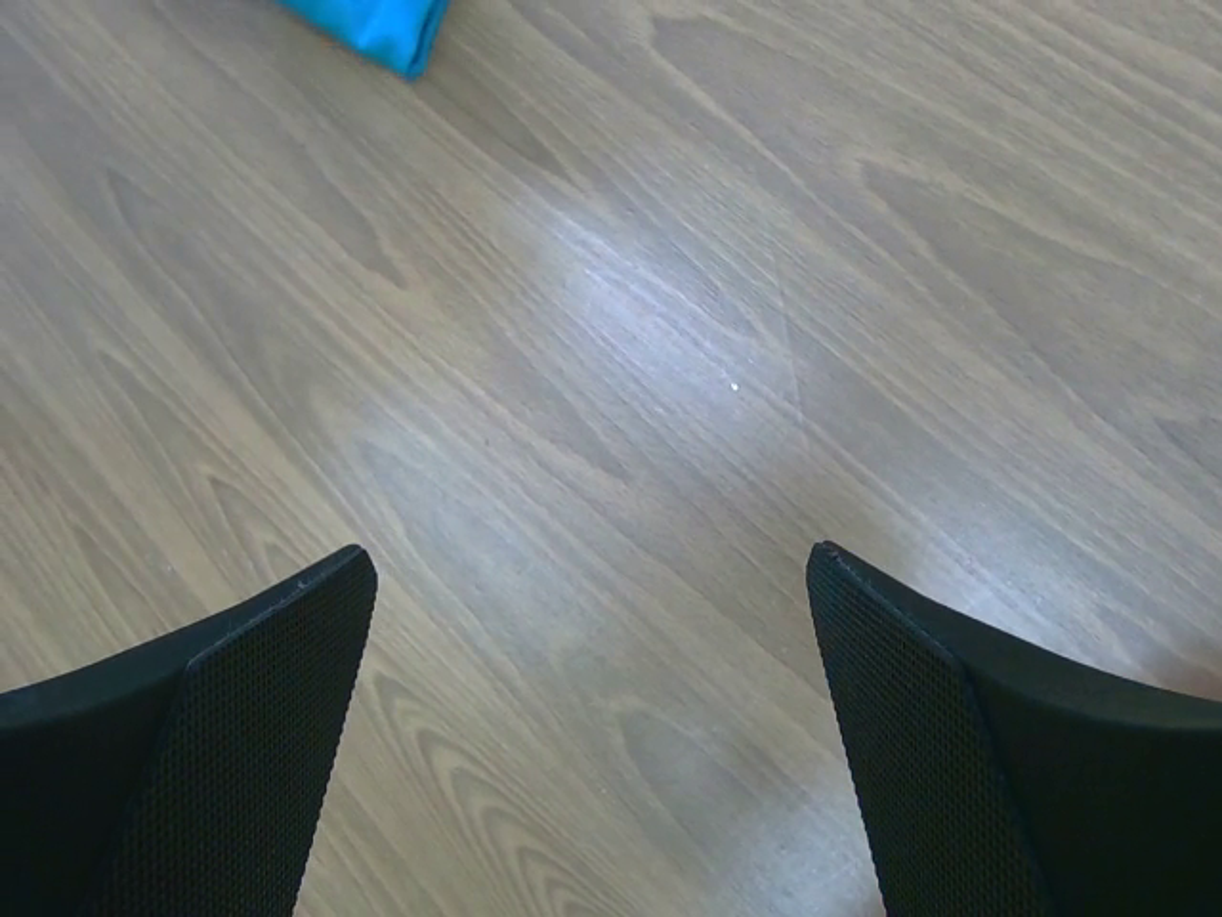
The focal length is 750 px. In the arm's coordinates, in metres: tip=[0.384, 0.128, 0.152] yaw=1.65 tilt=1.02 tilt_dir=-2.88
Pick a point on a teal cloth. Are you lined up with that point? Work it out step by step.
Teal cloth: pixel (392, 33)
Spot straight below the gripper: (702, 559)
Gap right in the picture ≈ -0.125 m
Gap up in the picture ≈ 0.227 m
Picture right, in the arm's axes = (cos(yaw), sin(yaw)) = (cos(1.65), sin(1.65)) = (-0.079, 0.997)
Picture up, in the arm's axes = (-sin(yaw), cos(yaw)) = (-0.997, -0.079)
Move = gap right * picture right + gap up * picture up = -0.125 * (-0.079, 0.997) + 0.227 * (-0.997, -0.079) = (-0.216, -0.143) m
Goal = tip + move = (0.384, 0.128) + (-0.216, -0.143) = (0.168, -0.015) m
Distance to move = sqrt((-0.216)^2 + (-0.143)^2) = 0.259 m
Lined up (within 0.02 m)? 0.259 >= 0.02, so no
